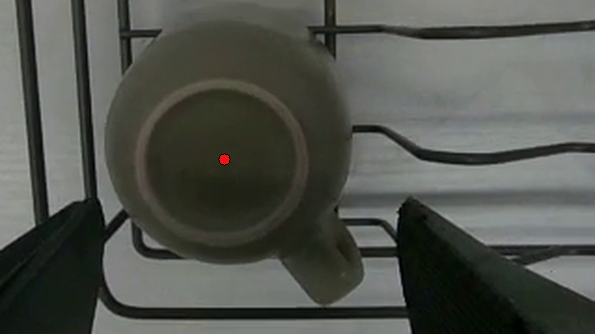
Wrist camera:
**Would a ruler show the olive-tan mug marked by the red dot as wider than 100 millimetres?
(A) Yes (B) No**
(B) No

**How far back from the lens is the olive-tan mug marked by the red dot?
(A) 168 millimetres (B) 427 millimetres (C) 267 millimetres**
(A) 168 millimetres

